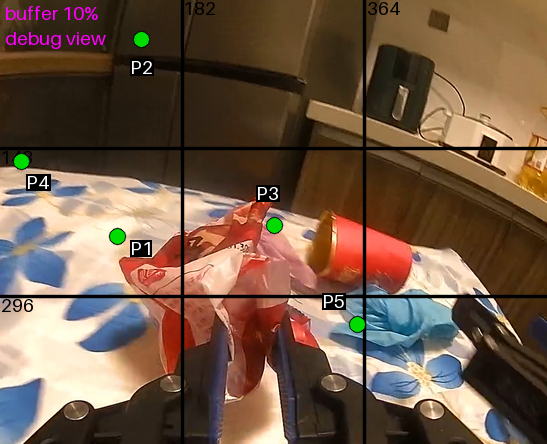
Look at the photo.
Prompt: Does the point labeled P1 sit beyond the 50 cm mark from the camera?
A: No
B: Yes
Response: A: No

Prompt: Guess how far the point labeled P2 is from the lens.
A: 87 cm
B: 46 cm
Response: A: 87 cm

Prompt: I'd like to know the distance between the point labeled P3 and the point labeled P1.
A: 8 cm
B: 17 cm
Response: B: 17 cm

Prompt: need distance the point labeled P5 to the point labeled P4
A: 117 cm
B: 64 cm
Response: A: 117 cm

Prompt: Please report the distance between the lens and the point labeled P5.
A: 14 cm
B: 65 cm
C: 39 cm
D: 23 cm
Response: D: 23 cm

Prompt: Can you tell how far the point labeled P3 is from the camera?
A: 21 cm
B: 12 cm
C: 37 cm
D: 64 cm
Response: C: 37 cm

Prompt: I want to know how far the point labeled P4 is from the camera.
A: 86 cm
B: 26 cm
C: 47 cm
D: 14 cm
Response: A: 86 cm

